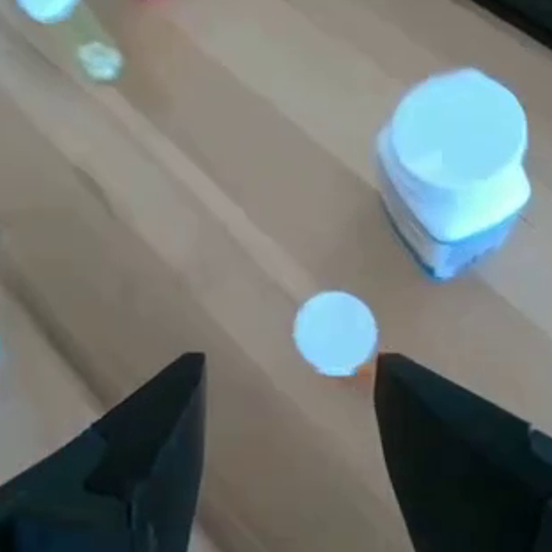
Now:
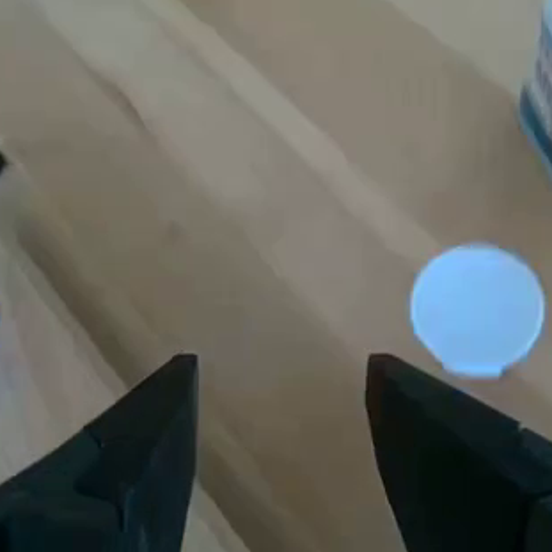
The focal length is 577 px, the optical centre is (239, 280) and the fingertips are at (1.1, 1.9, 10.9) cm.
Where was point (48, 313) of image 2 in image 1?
[40, 345]
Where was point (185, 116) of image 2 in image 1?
[138, 194]
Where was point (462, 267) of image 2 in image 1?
[321, 301]
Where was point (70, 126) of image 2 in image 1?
[48, 201]
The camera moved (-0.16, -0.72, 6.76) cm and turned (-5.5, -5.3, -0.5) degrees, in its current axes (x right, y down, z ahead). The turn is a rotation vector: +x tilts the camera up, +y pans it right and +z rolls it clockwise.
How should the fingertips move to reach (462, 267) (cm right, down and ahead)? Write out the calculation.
In image 1: (321, 301)
Lens distortion: small
With the camera's turn undone = (321, 301) rotated by (5.5, 5.3, 0.5) degrees = (377, 246)
Disparity in x = 377 - 462 = -85 px
Pixels from centre = 377 - 239 = 138 px
Depth = (focal length · move right - pixels from centre · move ahead) / disparity = (577 · (-0.16) - 138 · 6.76) / (-85) = (-92.32 - 932.88) / (-85) = -1025.2 / (-85) = 12.1 cm
Right of the camera = (x - centre x) · depth / focal length = (462 - 239) · 12.1 / 577 = 4.7 cm
Down from the camera = (y - centre y) · depth / focal length = (267 - 280) · 12.1 / 577 = -0.3 cm
Offset = (right, down, depth) - fingertips = (4.7, -0.3, 12.1) - (1.1, 1.9, 10.9) = (3.6, -2.2, 1.2) cm
Between the fingers? no
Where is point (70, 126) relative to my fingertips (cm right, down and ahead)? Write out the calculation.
In image 1: (48, 201)
Lens distortion: small
With the camera's turn undone = (48, 201) rotated by (5.5, 5.3, 0.5) degrees = (104, 145)
Disparity in x = 104 - 70 = 34 px
Pixels from centre = 104 - 239 = -135 px
Depth = (focal length · move right - pixels from centre · move ahead) / disparity = (577 · (-0.16) - (-135) · 6.76) / 34 = (-92.32 - (-912.6)) / 34 = 820.28 / 34 = 24.1 cm
Right of the camera = (x - centre x) · depth / focal length = (70 - 239) · 24.1 / 577 = -7.1 cm
Down from the camera = (y - centre y) · depth / focal length = (126 - 280) · 24.1 / 577 = -6.4 cm
Offset = (right, down, depth) - fingertips = (-7.1, -6.4, 24.1) - (1.1, 1.9, 10.9) = (-8.2, -8.3, 13.2) cm
Between the fingers? no
